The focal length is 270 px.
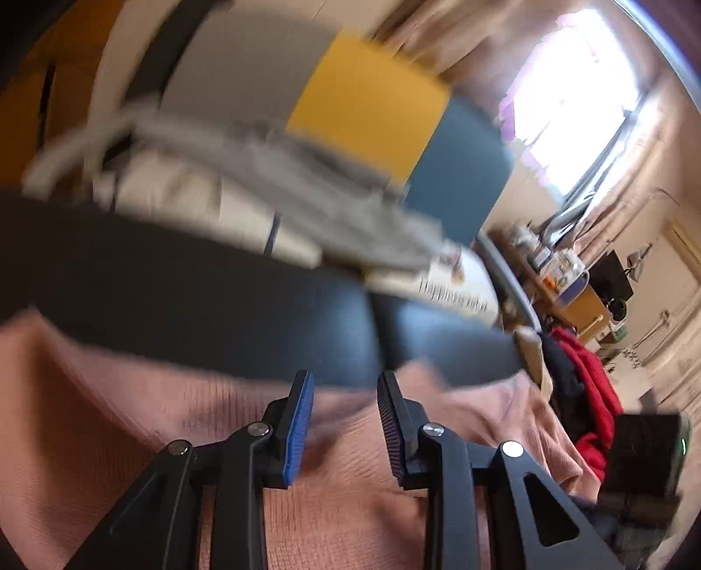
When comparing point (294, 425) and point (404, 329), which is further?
point (404, 329)

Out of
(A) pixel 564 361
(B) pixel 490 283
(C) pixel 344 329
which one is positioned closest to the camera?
(C) pixel 344 329

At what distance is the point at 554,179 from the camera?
3.603 ft

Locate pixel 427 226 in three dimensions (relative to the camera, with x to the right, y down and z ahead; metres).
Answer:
(0.237, -0.230, 0.724)

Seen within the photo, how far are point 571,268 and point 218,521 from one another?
1.704m

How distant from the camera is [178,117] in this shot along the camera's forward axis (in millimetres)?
480

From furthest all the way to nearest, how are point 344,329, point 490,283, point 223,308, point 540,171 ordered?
point 540,171 > point 490,283 > point 344,329 > point 223,308

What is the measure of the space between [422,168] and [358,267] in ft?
1.438

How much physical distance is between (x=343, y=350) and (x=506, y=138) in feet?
3.244

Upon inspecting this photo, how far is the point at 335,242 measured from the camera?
51.8 centimetres

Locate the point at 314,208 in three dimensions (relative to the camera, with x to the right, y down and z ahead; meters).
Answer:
(-0.060, -0.199, 0.525)

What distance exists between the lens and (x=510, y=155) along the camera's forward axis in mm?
763

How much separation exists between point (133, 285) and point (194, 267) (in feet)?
0.200

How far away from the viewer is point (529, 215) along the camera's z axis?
1199mm

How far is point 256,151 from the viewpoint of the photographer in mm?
493

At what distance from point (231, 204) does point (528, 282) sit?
120.2 cm

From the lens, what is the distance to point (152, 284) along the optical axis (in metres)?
0.184

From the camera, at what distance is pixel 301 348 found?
0.740 feet

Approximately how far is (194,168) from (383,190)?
491mm

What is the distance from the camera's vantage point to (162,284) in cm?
19.0

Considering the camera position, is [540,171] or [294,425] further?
[540,171]

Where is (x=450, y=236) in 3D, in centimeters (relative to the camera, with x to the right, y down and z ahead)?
(37.6, -24.9, 89.4)

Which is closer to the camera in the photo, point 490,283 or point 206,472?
point 206,472
